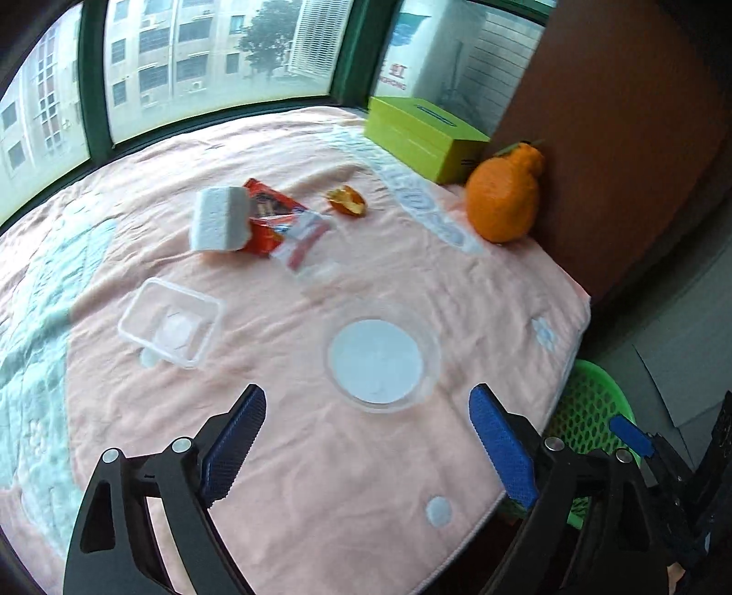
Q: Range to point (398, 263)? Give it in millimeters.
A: 296 mm
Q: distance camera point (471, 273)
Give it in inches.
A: 12.4 in
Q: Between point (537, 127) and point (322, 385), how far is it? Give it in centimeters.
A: 44.7 cm
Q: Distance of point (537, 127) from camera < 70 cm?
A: yes
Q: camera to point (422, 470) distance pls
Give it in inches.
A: 7.1 in
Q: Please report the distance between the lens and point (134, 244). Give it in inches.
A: 9.2 in
